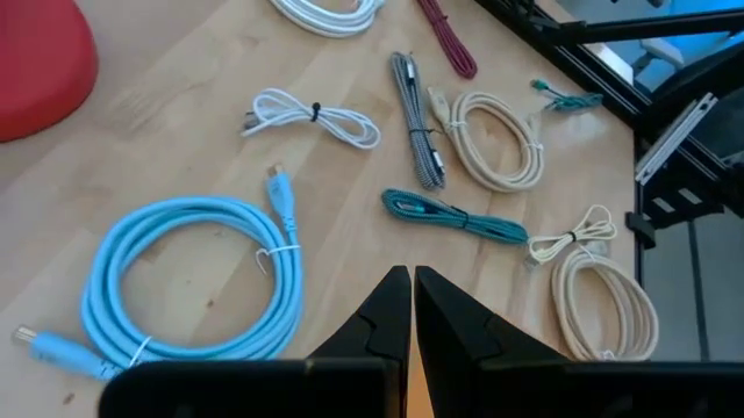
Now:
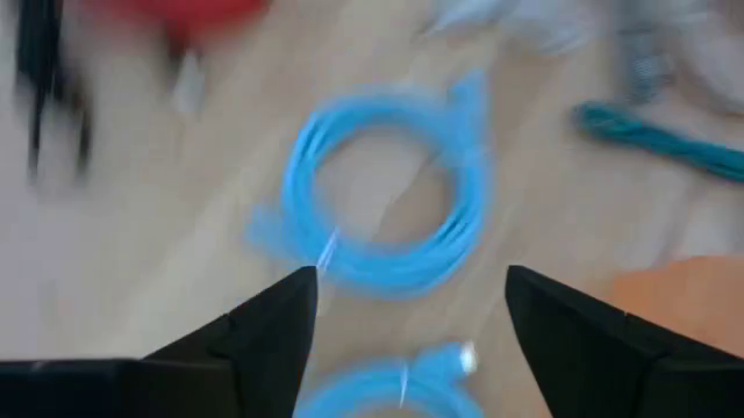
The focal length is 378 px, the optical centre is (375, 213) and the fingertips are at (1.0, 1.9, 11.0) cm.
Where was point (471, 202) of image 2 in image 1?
[289, 288]
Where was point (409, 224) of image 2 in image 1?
[232, 317]
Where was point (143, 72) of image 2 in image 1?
out of view
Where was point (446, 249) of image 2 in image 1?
[268, 335]
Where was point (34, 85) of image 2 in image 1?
out of view
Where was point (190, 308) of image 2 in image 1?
out of view
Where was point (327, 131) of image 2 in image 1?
[136, 234]
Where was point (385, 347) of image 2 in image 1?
out of view
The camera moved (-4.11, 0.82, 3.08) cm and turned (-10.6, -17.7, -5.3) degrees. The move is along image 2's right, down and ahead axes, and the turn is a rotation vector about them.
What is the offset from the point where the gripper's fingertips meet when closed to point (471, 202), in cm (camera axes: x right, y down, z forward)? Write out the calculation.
Match in image 1: (289, 288)
Lens distortion: small
With the camera's turn undone = (289, 288) rotated by (10.6, 17.7, 5.3) degrees = (405, 213)
Disparity in x = 405 - 471 = -66 px
Pixels from centre = 405 - 375 = 30 px
Depth = (focal length × move right - pixels from centre × move ahead) / disparity = (378 × (-4.11) - 30 × 3.08) / (-66) = (-1553.58 - 92.4) / (-66) = -1645.98 / (-66) = 24.9 cm
Right of the camera = (x - centre x) × depth / focal length = (471 - 375) × 24.9 / 378 = 6.3 cm
Down from the camera = (y - centre y) × depth / focal length = (202 - 213) × 24.9 / 378 = -0.7 cm
Offset = (right, down, depth) - fingertips = (6.3, -0.7, 24.9) - (1.0, 1.9, 11.0) = (5.3, -2.6, 13.9) cm
Would closing now pinch that exact spot? no
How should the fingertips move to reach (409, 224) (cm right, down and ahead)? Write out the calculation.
Match in image 1: (232, 317)
Lens distortion: small
With the camera's turn undone = (232, 317) rotated by (10.6, 17.7, 5.3) degrees = (352, 233)
Disparity in x = 352 - 409 = -57 px
Pixels from centre = 352 - 375 = -23 px
Depth = (focal length × move right - pixels from centre × move ahead) / disparity = (378 × (-4.11) - (-23) × 3.08) / (-57) = (-1553.58 - (-70.84)) / (-57) = -1482.74 / (-57) = 26.0 cm
Right of the camera = (x - centre x) × depth / focal length = (409 - 375) × 26.0 / 378 = 2.3 cm
Down from the camera = (y - centre y) × depth / focal length = (224 - 213) × 26.0 / 378 = 0.8 cm
Offset = (right, down, depth) - fingertips = (2.3, 0.8, 26.0) - (1.0, 1.9, 11.0) = (1.3, -1.1, 15.0) cm
Would closing now pinch that exact spot? no
